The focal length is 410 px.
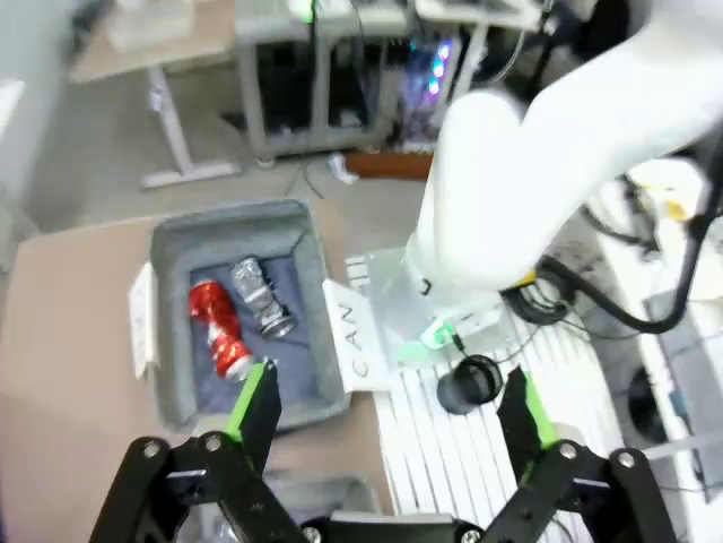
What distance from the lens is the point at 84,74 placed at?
3.644 ft

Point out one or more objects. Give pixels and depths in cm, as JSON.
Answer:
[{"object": "basket", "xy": [226, 221], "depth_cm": 54.3}, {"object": "red can", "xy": [217, 328], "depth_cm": 50.8}]

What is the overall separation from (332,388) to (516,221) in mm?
296

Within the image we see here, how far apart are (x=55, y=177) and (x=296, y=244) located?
74.72 inches

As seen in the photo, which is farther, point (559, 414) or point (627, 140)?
point (559, 414)

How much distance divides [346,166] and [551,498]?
1.797 meters

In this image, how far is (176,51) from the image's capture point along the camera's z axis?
3.888 feet

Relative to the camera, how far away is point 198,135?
1860 mm

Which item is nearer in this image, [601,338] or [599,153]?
[599,153]

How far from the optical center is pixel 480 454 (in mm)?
637

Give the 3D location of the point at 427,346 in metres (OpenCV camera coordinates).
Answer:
(0.116, 0.122, 0.708)

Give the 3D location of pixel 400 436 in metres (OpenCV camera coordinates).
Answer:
(0.065, 0.264, 0.648)

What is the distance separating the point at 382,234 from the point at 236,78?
1328 millimetres

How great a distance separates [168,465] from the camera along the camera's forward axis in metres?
0.086

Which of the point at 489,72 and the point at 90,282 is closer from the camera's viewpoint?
the point at 90,282

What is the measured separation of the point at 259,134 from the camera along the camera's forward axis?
5.212 feet

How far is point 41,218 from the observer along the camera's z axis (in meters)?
1.543

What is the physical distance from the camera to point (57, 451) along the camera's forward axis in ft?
1.425
